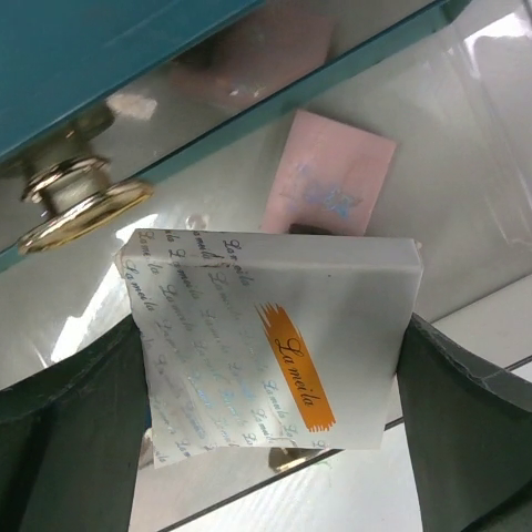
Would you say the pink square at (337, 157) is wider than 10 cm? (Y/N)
N
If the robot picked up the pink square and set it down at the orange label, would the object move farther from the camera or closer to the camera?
closer
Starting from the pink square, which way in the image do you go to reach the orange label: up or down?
down
